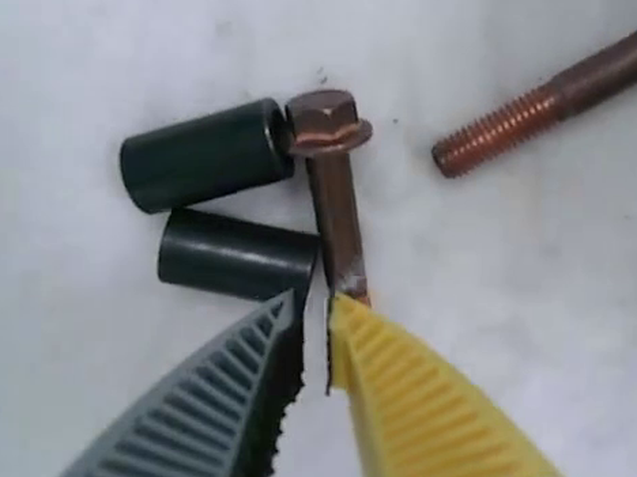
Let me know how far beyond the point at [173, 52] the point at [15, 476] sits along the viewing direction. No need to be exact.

58 mm

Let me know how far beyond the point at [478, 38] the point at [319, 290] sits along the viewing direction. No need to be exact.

29 mm

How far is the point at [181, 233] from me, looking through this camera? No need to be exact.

150 mm

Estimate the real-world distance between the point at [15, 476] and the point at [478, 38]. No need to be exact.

188 mm

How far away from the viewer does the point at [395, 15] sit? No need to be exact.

133 mm

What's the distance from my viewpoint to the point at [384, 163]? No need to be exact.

146 mm

